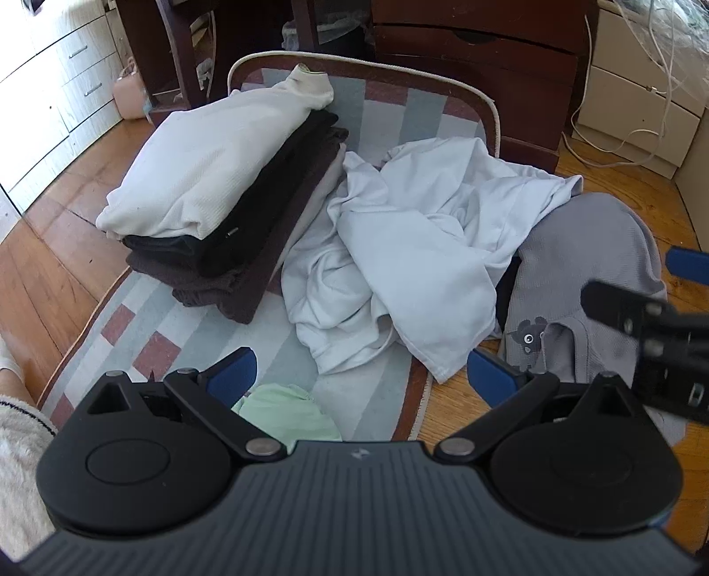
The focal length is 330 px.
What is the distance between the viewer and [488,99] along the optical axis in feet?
1.47

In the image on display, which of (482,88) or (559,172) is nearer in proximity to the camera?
(482,88)

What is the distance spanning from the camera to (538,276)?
351mm

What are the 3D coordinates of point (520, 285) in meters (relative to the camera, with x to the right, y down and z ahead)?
(0.193, 0.003, 0.362)

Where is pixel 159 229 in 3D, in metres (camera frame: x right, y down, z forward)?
(-0.240, -0.064, 0.339)

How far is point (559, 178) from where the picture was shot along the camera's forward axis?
393 millimetres

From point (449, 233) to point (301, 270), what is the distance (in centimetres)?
18.9

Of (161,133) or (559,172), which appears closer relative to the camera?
(161,133)

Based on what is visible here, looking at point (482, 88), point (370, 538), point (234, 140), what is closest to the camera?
point (370, 538)

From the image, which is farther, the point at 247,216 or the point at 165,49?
the point at 165,49

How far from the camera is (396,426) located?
339mm

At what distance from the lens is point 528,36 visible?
34.7 centimetres

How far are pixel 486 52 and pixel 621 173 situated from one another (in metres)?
0.46

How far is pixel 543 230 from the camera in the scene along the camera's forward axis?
0.36 meters

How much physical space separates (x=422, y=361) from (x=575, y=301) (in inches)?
7.38

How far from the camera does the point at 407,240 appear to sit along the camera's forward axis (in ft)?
1.18

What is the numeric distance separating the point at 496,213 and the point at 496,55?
0.28 meters

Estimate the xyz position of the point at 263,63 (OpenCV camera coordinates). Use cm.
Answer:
(-16.7, -38.3, 46.6)

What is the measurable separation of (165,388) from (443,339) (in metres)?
0.29

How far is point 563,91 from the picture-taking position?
0.39 m

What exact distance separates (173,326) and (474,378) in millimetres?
452

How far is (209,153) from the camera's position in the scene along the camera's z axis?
333 millimetres

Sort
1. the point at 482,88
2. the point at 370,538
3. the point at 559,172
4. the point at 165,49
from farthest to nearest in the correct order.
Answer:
the point at 165,49
the point at 559,172
the point at 482,88
the point at 370,538
